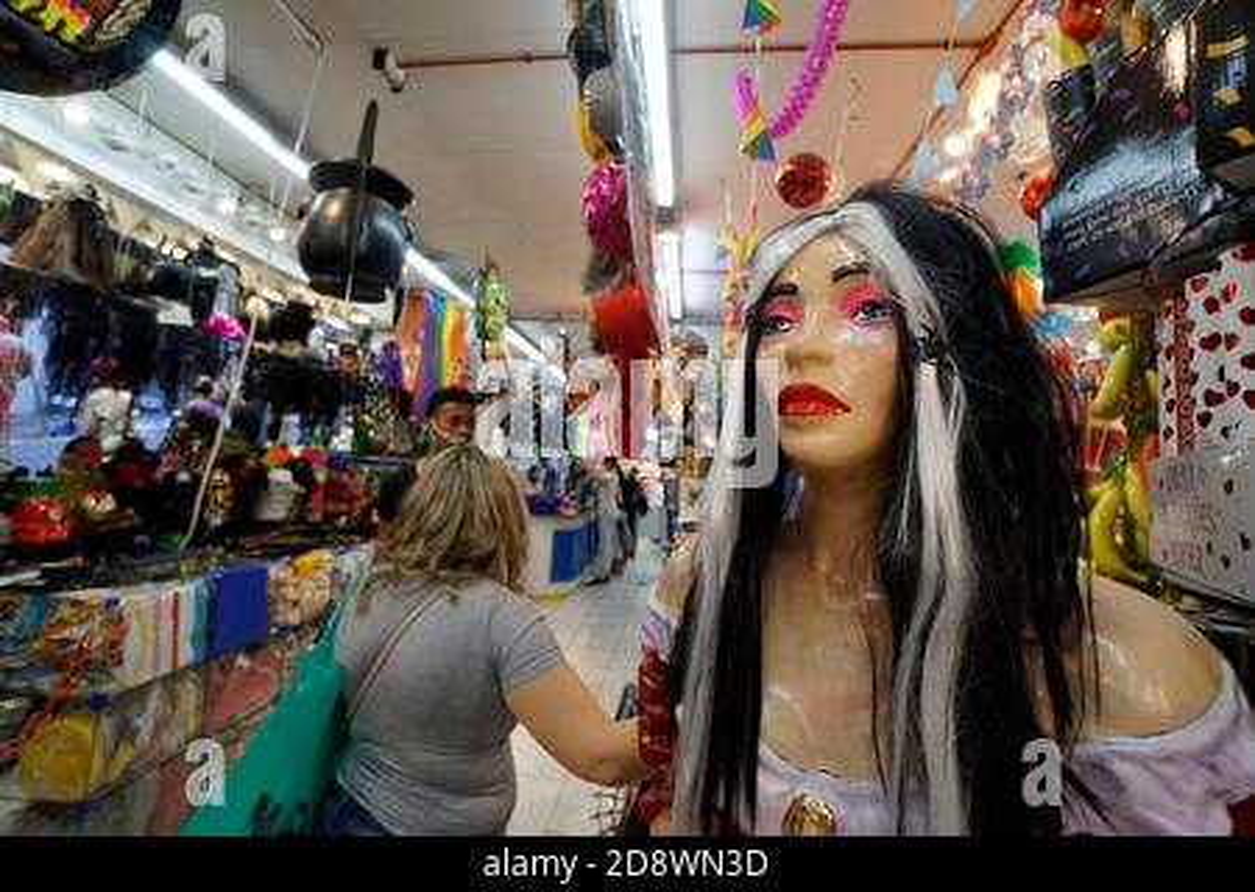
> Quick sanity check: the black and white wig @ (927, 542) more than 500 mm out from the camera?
yes
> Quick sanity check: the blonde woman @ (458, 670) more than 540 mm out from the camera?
yes
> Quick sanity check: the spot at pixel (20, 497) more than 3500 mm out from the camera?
no
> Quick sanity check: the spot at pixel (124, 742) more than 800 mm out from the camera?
yes
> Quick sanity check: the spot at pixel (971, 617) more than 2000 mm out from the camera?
no
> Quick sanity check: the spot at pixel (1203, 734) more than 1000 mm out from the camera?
no
